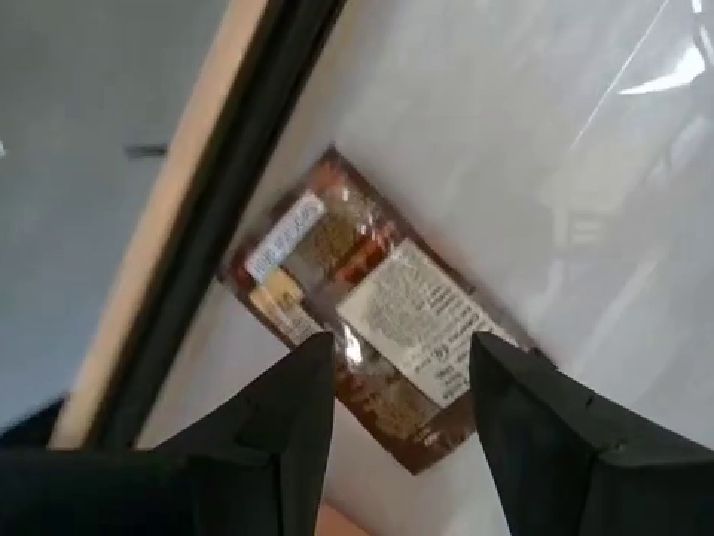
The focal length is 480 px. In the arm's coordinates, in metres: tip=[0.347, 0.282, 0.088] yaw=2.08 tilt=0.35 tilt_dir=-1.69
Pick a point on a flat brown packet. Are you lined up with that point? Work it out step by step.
Flat brown packet: pixel (383, 304)
Spot straight below the gripper: (449, 292)
Error right in the picture ≈ -0.025 m
Error up in the picture ≈ -0.006 m
Picture right, in the arm's axes = (cos(yaw), sin(yaw)) = (cos(2.08), sin(2.08)) = (-0.487, 0.873)
Picture up, in the arm's axes = (-sin(yaw), cos(yaw)) = (-0.873, -0.487)
Move = error right * picture right + error up * picture up = -0.025 * (-0.487, 0.873) + (-0.006) * (-0.873, -0.487) = (0.017, -0.019) m
Target = tip + move = (0.347, 0.282) + (0.017, -0.019) = (0.364, 0.263) m
Distance to move = sqrt(0.017^2 + (-0.019)^2) = 0.025 m
Lined up (within 0.02 m)? 0.025 >= 0.02, so no
